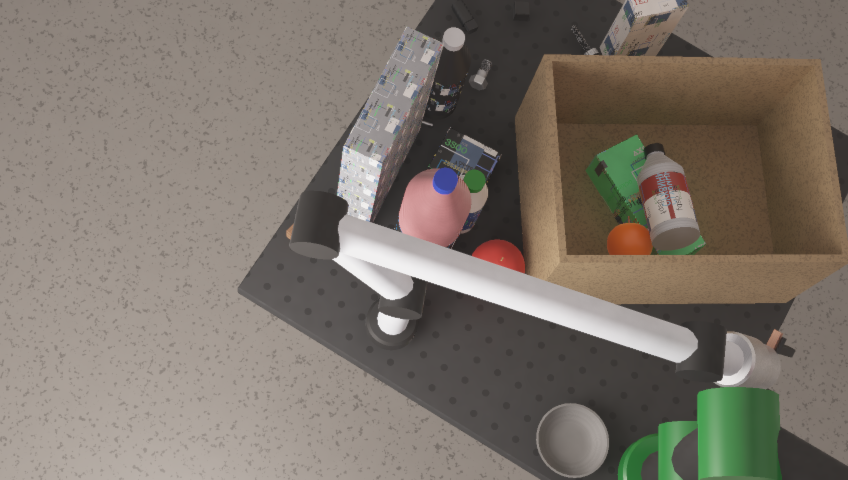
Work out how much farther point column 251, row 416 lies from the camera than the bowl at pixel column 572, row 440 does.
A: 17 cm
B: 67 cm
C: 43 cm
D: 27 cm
B

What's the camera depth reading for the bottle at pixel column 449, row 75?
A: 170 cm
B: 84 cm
A

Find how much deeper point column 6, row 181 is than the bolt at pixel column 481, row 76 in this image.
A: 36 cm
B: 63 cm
B

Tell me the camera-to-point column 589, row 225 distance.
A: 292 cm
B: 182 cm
B

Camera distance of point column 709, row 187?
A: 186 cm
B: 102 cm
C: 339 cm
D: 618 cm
A

